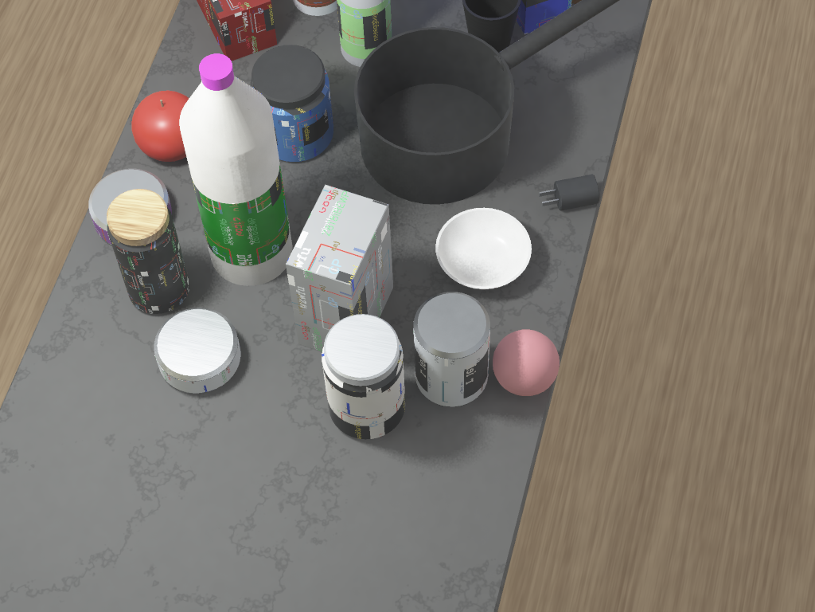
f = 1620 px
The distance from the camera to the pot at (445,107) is 1.82 meters.
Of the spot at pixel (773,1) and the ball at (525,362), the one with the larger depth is the spot at pixel (773,1).
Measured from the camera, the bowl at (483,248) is 1.72 meters away.
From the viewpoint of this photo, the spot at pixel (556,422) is 2.63 meters away.
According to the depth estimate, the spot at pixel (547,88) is 1.83 meters from the camera.
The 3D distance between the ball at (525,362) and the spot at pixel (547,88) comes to 0.39 meters.
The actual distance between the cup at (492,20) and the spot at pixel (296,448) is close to 0.53 meters.
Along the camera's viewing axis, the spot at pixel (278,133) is 1.74 meters out.
